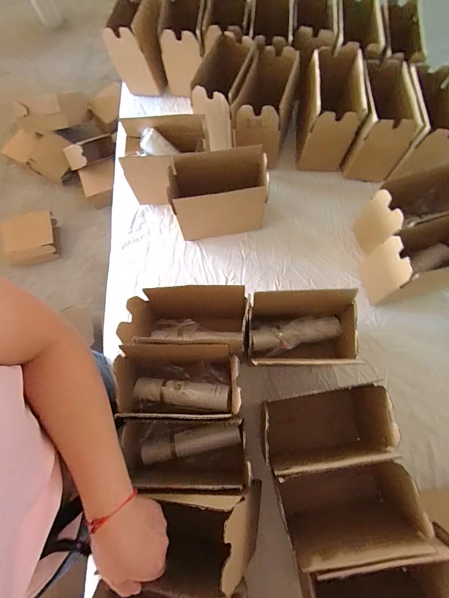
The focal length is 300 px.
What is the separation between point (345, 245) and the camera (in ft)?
2.256

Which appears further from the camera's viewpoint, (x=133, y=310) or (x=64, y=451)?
(x=133, y=310)

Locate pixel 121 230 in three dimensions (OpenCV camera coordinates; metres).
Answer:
(-0.259, -0.175, 0.763)

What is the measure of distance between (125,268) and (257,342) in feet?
1.199

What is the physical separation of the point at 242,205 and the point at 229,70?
42.7 centimetres

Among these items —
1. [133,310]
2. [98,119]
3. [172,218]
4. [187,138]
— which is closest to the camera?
[133,310]

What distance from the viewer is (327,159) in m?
0.708

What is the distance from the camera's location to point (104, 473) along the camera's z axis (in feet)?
1.081

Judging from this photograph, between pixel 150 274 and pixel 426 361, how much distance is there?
61.6cm

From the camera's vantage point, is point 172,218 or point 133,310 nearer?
point 133,310

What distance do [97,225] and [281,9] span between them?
1.103 meters

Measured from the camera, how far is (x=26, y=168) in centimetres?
153.7

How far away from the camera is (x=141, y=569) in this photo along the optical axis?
32.4cm

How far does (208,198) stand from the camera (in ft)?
1.837

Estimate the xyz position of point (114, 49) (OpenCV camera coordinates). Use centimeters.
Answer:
(-27.5, -62.7, 75.3)

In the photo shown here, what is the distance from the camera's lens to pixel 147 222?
74.3cm

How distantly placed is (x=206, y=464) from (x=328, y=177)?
699mm

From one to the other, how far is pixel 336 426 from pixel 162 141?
0.662 metres

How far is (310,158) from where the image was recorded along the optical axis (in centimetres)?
71.2

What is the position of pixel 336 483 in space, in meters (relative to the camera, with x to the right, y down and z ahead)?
(0.210, 0.345, 0.561)

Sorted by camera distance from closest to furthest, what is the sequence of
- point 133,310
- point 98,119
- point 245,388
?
point 133,310, point 245,388, point 98,119

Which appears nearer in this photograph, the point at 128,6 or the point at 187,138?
the point at 187,138

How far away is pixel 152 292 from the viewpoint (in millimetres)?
515
